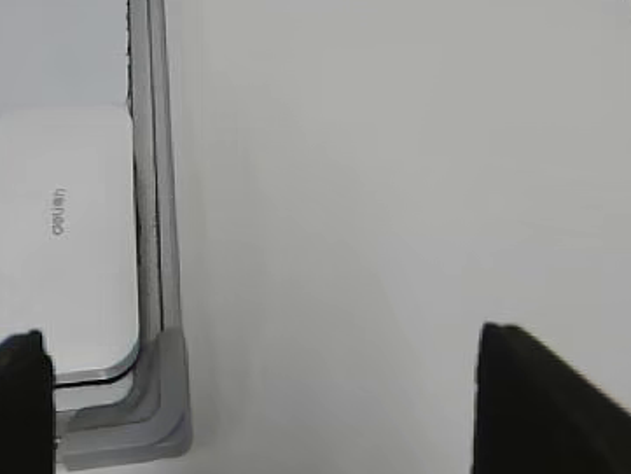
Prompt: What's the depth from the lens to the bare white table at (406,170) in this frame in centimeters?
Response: roughly 43.5 centimeters

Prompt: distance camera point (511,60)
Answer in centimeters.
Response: roughly 48.8 centimeters

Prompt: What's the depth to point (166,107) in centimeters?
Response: roughly 43.7 centimeters

